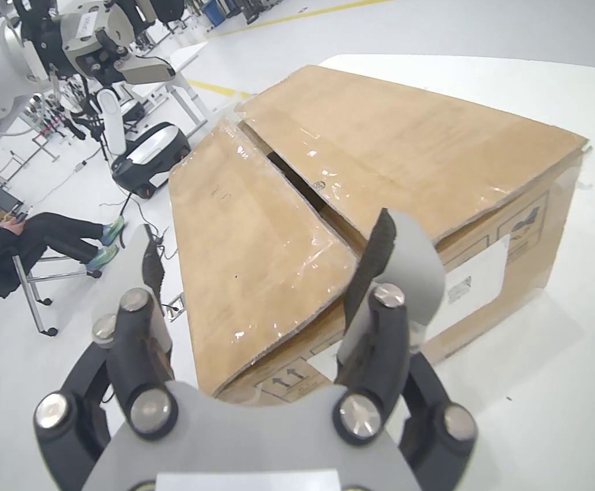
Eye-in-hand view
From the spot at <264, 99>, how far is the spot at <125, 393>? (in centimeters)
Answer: 33.7 centimeters
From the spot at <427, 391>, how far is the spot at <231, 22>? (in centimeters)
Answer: 554.3 centimeters
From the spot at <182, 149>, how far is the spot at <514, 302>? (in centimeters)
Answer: 213.1 centimeters
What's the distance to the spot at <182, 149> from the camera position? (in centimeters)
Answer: 193.2 centimeters
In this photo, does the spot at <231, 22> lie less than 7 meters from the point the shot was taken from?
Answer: Yes
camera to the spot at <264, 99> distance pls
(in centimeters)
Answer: 32.2 centimeters
